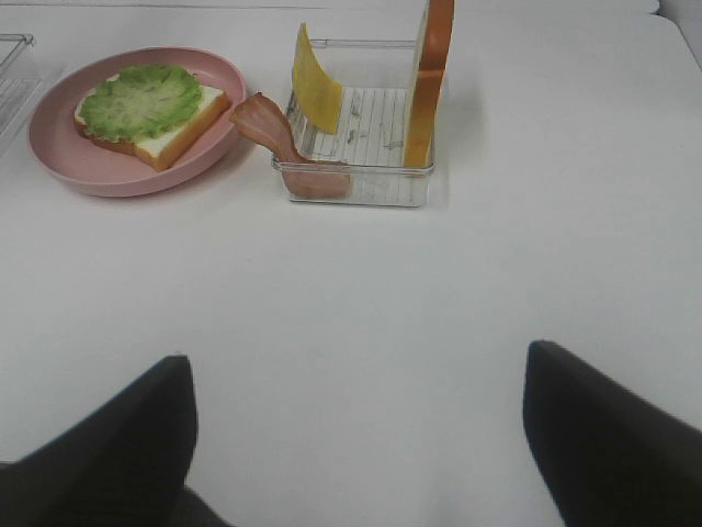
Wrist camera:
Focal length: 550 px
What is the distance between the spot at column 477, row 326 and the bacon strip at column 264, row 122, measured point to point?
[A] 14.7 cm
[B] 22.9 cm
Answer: [B] 22.9 cm
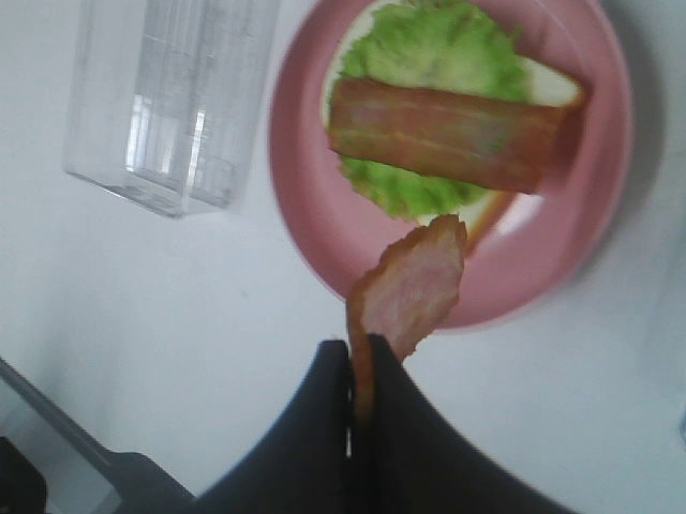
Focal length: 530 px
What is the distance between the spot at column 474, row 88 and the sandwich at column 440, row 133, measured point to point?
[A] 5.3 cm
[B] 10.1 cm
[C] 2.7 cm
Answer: [C] 2.7 cm
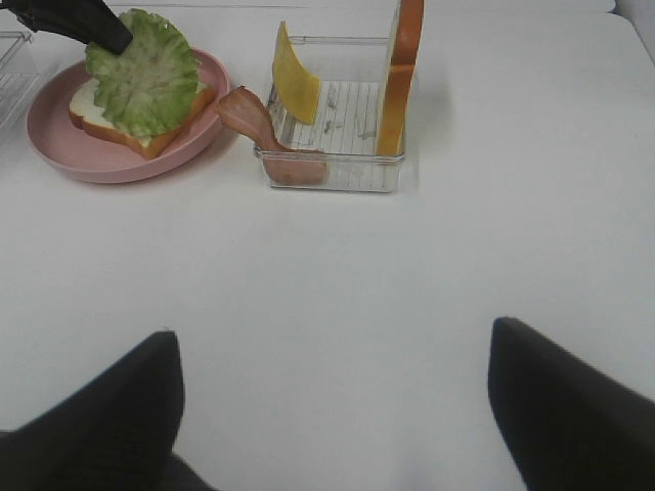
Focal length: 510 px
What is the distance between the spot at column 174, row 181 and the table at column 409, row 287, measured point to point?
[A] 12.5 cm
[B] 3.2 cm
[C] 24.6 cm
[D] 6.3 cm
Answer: [C] 24.6 cm
